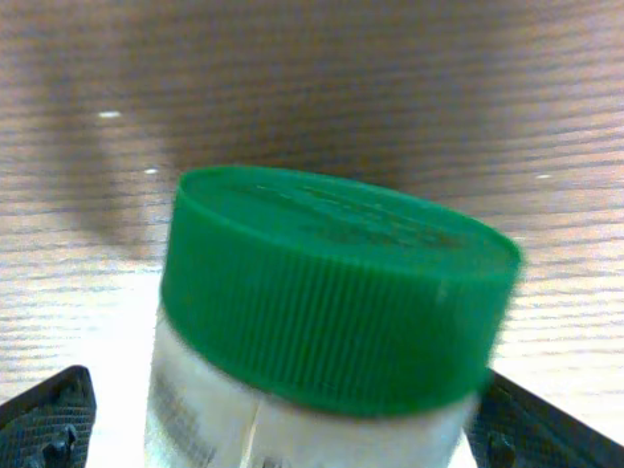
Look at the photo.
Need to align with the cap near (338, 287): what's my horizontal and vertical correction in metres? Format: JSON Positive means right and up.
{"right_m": 0.011, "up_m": 0.037}
